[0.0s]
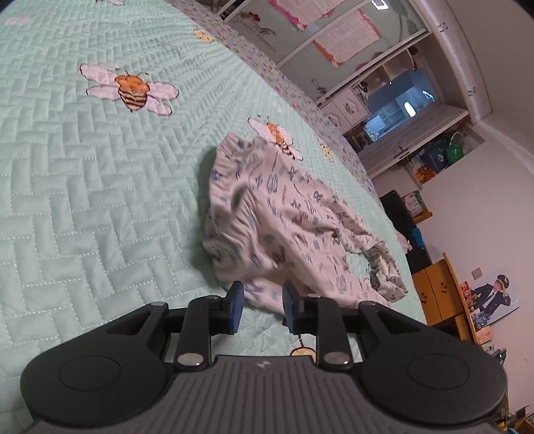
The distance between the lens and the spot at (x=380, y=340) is 6.5 cm.
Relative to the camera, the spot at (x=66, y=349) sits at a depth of 5.1 cm.
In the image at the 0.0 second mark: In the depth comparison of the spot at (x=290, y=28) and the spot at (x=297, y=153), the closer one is the spot at (x=297, y=153).
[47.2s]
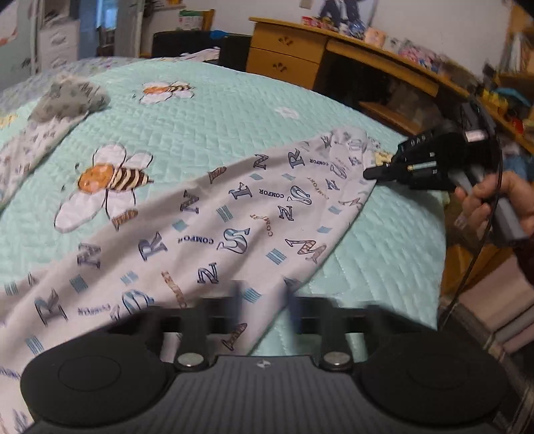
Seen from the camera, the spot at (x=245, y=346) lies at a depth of 13.3 cm.
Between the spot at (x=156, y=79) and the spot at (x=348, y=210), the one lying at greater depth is the spot at (x=156, y=79).
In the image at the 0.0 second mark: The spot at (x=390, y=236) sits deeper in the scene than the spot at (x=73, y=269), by 88.3 cm.
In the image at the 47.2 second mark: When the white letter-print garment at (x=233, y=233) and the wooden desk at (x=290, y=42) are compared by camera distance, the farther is the wooden desk.
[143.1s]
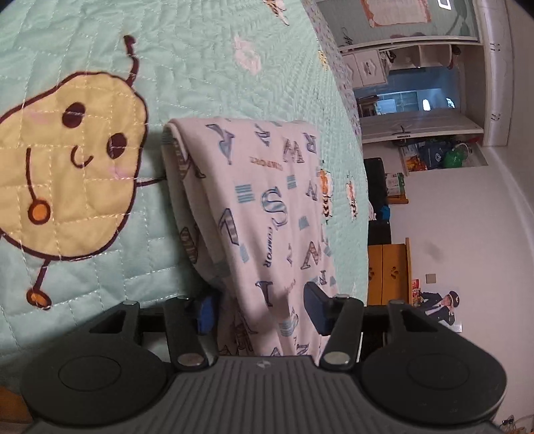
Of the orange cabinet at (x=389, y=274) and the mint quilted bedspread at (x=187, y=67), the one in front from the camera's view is the mint quilted bedspread.
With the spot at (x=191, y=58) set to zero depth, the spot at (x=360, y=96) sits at 403.5 cm.
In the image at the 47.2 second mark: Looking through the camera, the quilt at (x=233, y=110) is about 39.8 cm away.
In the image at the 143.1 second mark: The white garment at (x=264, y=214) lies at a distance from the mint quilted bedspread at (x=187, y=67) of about 11.8 cm.
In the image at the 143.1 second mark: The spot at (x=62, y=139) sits 7.4 cm from the camera.
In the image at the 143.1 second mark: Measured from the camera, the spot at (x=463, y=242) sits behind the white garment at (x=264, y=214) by 154.2 cm.
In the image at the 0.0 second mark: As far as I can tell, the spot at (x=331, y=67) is 202.8 cm from the camera.
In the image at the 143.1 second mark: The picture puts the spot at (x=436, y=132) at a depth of 208.0 cm.
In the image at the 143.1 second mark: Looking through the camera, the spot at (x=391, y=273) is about 136.7 cm away.
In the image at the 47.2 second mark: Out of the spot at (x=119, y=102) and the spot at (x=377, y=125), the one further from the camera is the spot at (x=377, y=125).
